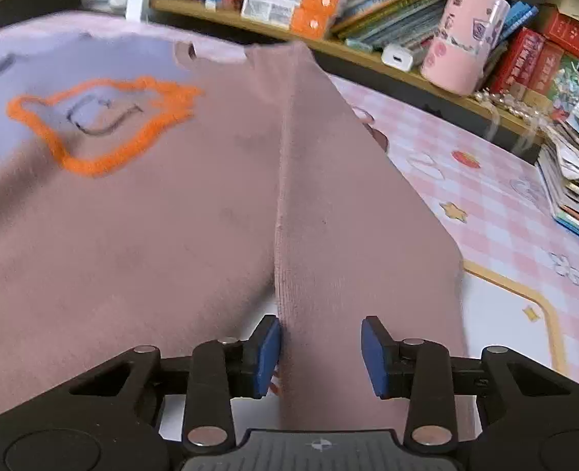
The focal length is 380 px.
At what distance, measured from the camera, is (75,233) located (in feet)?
0.609

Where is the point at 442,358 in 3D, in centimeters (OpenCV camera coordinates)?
(3.6, 2.9, 8.1)

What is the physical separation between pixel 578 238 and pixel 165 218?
1.354 feet

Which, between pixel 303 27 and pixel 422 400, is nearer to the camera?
pixel 422 400

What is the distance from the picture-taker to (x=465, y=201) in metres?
0.326

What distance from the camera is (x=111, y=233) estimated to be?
193mm

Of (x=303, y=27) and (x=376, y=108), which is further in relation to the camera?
(x=303, y=27)

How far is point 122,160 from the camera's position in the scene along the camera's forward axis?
0.789ft

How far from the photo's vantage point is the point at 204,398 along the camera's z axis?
69 mm

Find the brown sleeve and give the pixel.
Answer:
(357, 221)

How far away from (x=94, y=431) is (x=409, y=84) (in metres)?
0.597

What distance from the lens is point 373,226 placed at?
0.678 ft

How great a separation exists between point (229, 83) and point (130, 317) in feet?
0.985

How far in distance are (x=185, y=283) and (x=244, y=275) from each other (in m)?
0.031

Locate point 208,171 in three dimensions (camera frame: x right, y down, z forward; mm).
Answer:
(-55, -43, 255)

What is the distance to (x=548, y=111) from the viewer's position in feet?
1.611

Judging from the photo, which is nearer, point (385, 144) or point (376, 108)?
point (385, 144)

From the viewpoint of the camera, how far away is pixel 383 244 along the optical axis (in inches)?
7.77
